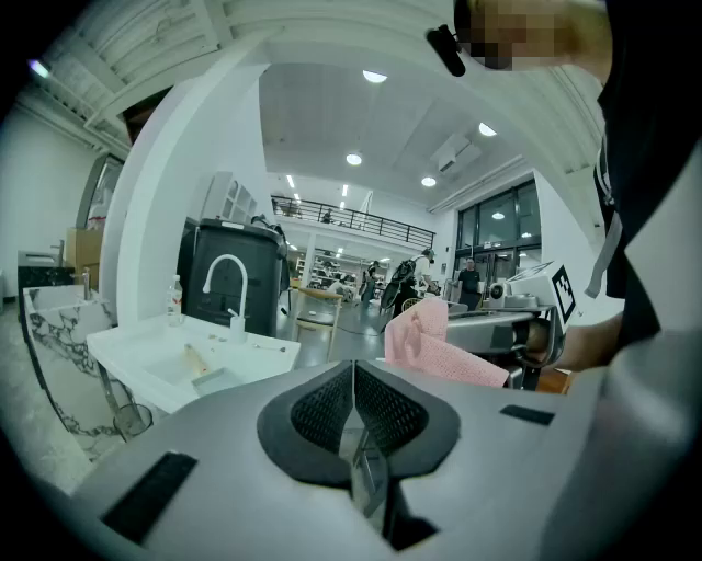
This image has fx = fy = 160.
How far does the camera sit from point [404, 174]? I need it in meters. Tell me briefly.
Point [404, 174] appears at a camera distance of 5.20 m.
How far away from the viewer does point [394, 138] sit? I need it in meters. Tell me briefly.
From the lens, point [394, 138] is about 3.93 m away.
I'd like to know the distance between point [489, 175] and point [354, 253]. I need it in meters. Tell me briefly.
The direct distance between point [489, 175] and point [354, 253] works out to 5.15 m.
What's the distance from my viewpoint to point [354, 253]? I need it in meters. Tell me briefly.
In this image, the depth of point [354, 253] is roughly 6.16 m.
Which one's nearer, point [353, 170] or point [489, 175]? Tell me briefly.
For point [353, 170] versus point [489, 175], closer to the camera is point [489, 175].
